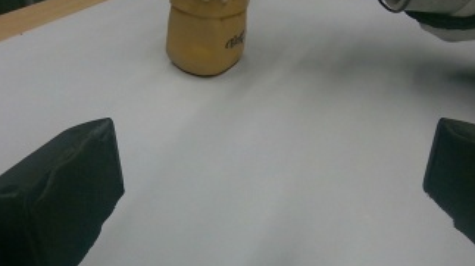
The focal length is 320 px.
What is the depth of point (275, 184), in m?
0.23
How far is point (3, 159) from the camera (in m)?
0.22
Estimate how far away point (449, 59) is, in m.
0.41
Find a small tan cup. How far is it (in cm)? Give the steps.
Pixel: (206, 27)
Endpoints: (169, 18), (245, 23)
Span in pixels = √((245 - 169)² + (23 - 18)²) = 76 px
True span ≈ 7.1 cm
Distance from the camera = focal length · true span / span in pixels = 320 · 7.1 / 76 = 29.9 cm
